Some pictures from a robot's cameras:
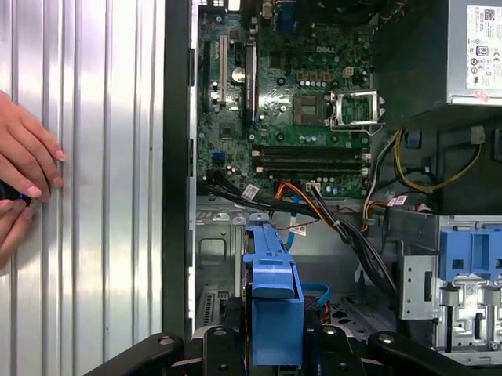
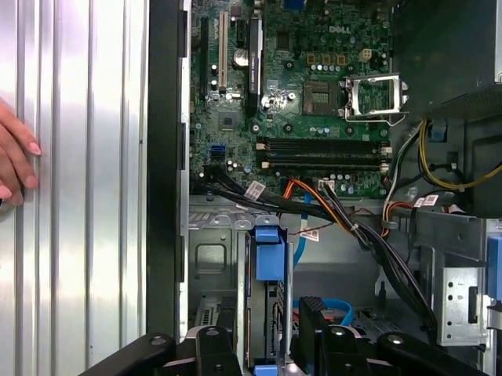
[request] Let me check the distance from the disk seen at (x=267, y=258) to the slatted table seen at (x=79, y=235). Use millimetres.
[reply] 259 mm
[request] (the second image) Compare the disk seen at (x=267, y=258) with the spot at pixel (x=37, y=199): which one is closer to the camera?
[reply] the disk seen at (x=267, y=258)
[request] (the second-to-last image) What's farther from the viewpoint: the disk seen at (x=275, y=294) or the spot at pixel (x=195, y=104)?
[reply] the spot at pixel (x=195, y=104)
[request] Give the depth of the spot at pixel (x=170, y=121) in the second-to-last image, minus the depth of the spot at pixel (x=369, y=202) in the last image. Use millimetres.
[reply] -130 mm
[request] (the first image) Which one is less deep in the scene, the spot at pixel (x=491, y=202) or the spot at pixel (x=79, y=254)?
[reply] the spot at pixel (x=491, y=202)
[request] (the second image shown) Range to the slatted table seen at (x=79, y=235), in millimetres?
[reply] 370 mm
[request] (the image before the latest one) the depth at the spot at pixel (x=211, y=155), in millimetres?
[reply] 411 mm
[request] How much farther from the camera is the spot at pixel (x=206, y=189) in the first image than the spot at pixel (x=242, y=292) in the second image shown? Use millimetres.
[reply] 145 mm
